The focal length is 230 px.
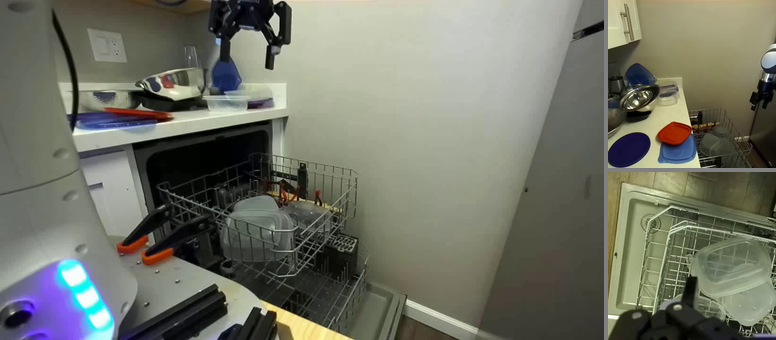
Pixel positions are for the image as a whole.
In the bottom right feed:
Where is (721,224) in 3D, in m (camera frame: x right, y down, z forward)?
(0.109, -0.115, 0.828)

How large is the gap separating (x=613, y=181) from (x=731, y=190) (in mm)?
577

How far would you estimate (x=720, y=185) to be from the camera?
3.864 feet

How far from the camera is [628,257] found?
99.2cm

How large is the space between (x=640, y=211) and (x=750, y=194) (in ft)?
1.896

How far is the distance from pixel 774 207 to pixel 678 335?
1206 millimetres

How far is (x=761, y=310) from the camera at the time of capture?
0.652 metres

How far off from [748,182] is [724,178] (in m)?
0.125

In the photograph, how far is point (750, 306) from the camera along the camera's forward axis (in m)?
0.649

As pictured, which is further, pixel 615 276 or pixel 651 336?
pixel 615 276

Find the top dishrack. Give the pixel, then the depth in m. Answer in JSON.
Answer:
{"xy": [710, 230], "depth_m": 0.506}

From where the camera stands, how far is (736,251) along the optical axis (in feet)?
2.038

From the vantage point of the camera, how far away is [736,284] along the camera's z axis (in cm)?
62.0

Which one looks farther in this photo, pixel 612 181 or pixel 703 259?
pixel 612 181

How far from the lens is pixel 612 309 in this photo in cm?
105.0

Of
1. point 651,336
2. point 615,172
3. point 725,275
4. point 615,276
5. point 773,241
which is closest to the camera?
point 651,336

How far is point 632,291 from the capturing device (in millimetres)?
1033

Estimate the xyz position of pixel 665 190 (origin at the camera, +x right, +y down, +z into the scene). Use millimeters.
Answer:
(-131, -326, 1184)
